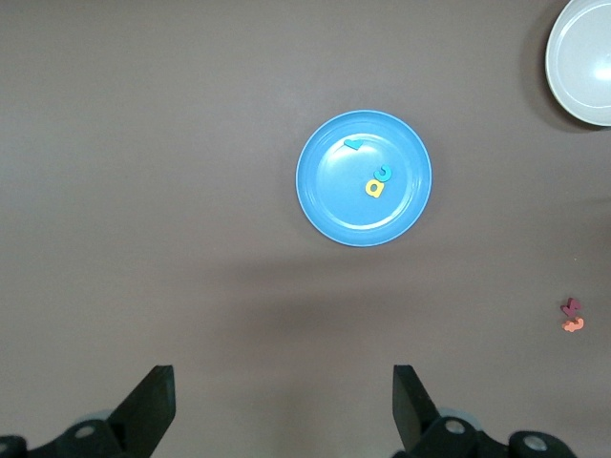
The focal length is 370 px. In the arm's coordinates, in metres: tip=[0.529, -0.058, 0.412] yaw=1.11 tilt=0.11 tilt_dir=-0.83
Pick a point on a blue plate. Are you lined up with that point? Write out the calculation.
Blue plate: at (364, 180)
Going straight down, the gripper lands at: (311, 225)
Error right in the image ≈ 0.078 m
Error up in the image ≈ 0.062 m
Image right, in the arm's axes = (cos(yaw), sin(yaw)) = (cos(1.11), sin(1.11)) = (0.445, 0.896)
Image up, in the arm's axes = (-sin(yaw), cos(yaw)) = (-0.896, 0.445)
Move = error right · image right + error up · image up = 0.078 · (0.445, 0.896) + 0.062 · (-0.896, 0.445) = (-0.021, 0.097) m
Target = tip + move = (0.529, -0.058) + (-0.021, 0.097) = (0.508, 0.039) m
Distance to move = √((-0.021)² + 0.097²) = 0.099 m
Lined up (within 0.02 m)? 0.099 ≥ 0.02, so no
